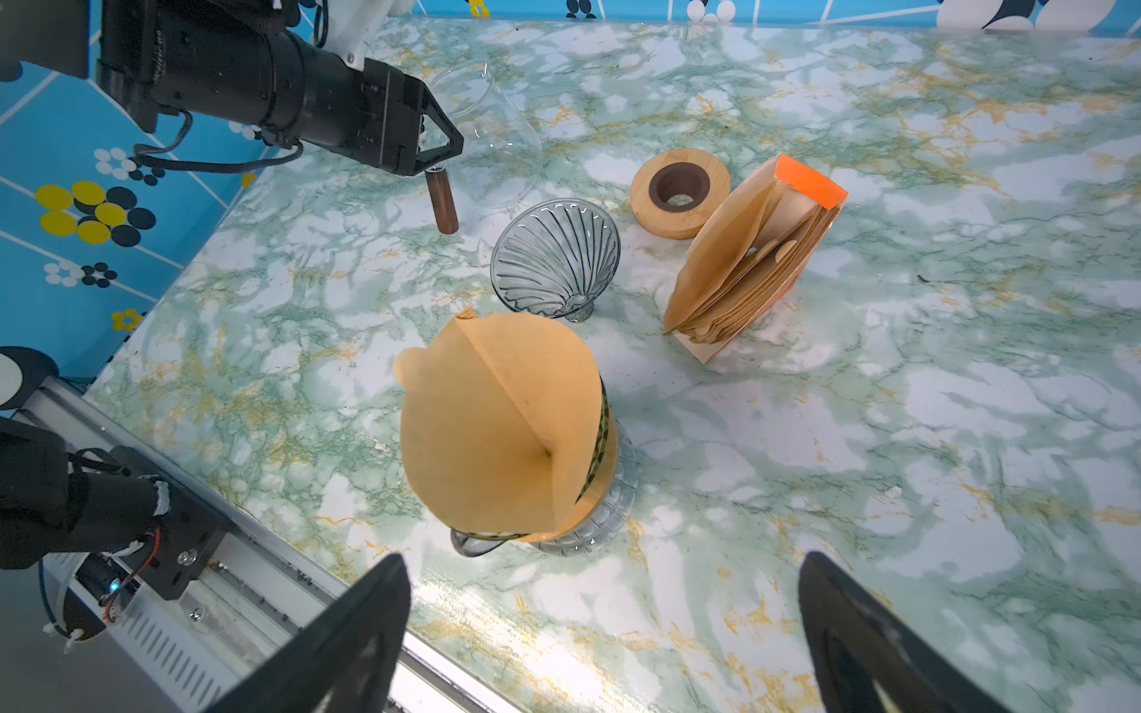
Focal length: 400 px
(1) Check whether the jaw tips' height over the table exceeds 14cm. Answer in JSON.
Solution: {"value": true}
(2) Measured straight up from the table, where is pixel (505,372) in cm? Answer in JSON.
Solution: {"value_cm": 15.1}
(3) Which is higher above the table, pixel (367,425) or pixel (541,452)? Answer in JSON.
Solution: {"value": "pixel (541,452)"}
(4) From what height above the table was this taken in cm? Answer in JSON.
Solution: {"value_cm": 33.4}
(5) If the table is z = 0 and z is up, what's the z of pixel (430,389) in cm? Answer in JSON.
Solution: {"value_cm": 17.5}
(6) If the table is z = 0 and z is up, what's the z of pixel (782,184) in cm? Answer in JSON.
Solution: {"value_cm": 10.7}
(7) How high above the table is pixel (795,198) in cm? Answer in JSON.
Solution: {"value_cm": 10.0}
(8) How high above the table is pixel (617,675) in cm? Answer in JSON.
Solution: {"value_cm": 0.0}
